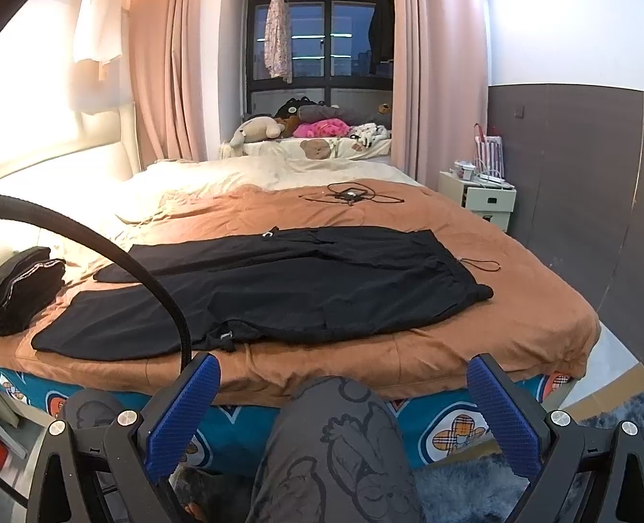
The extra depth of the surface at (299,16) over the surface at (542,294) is 158 cm.
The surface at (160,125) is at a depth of 163 cm.
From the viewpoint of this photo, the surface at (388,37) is 172 cm away.
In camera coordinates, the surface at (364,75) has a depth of 235 cm.
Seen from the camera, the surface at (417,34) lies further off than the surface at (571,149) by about 37 cm.
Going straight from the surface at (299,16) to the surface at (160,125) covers 165 cm.
